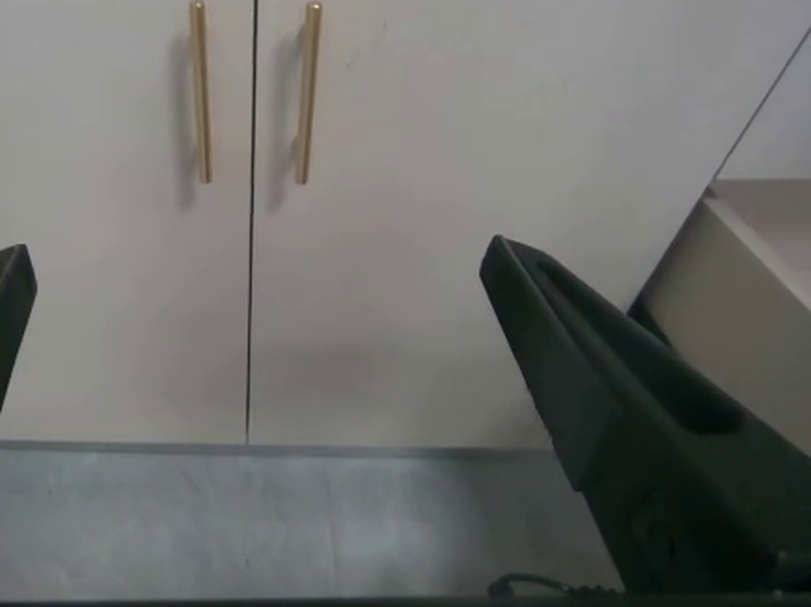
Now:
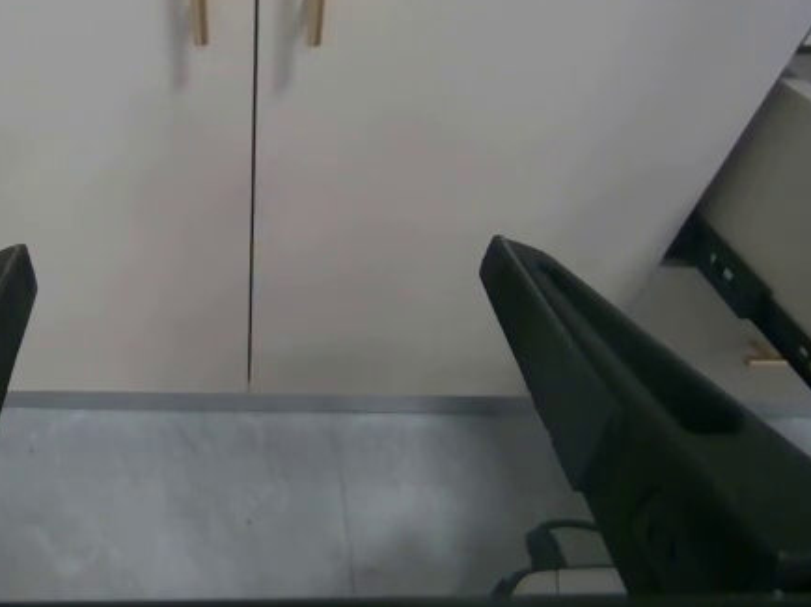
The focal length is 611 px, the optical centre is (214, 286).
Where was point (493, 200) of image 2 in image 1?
[461, 294]
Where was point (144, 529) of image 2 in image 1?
[153, 567]
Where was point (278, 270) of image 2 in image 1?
[273, 348]
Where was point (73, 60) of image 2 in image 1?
[96, 189]
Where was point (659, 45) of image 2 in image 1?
[598, 179]
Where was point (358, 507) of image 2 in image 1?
[347, 547]
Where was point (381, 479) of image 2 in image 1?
[367, 520]
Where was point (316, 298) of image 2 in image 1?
[307, 369]
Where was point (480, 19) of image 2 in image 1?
[444, 161]
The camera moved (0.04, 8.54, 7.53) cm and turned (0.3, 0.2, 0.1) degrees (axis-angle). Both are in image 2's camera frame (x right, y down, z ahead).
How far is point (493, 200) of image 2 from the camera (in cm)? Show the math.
Match in image 1: (461, 294)
Lens distortion: small
Without the rotation = (461, 294) rotated by (-0.3, -0.2, -0.1) degrees = (459, 297)
Disparity in y = 297 − 200 = 97 px
Pixels from centre = 297 − 286 = 11 px
Depth = (focal length × move down − pixels from centre × move ahead) ÷ disparity = (611 × 8.54 − 11 × 7.53) ÷ 97 = (5217.94 − 82.83) ÷ 97 = 5135.11 ÷ 97 = 52.9 cm
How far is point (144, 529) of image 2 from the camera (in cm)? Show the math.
Match in image 1: (153, 567)
Lens distortion: small
Without the rotation = (153, 567) rotated by (-0.3, -0.2, -0.1) degrees = (151, 571)
Disparity in y = 571 − 529 = 42 px
Pixels from centre = 571 − 286 = 285 px
Depth = (focal length × move down − pixels from centre × move ahead) ÷ disparity = (611 × 8.54 − 285 × 7.53) ÷ 42 = (5217.94 − 2146.05) ÷ 42 = 3071.89 ÷ 42 = 73.1 cm
